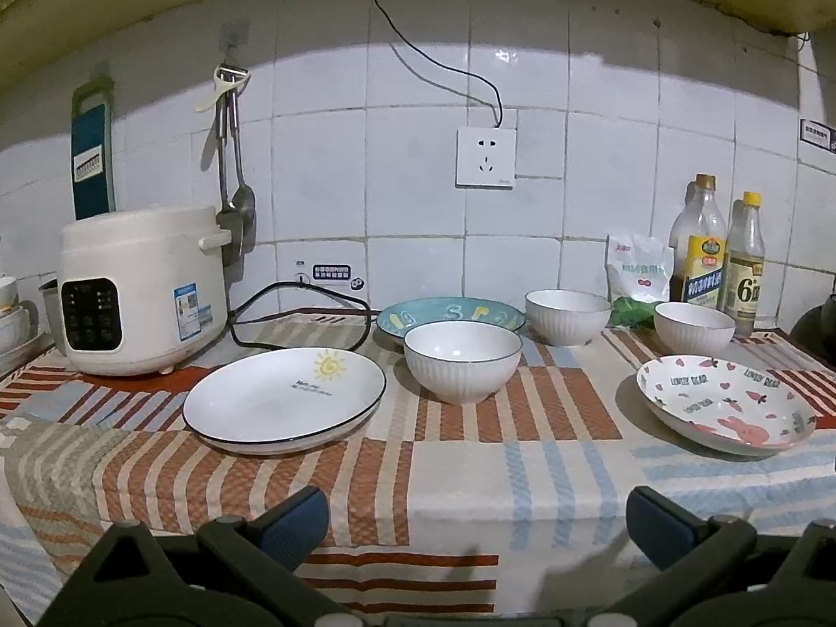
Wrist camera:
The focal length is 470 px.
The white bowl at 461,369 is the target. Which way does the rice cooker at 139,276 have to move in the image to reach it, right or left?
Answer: Right
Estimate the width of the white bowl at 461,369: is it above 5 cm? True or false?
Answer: True
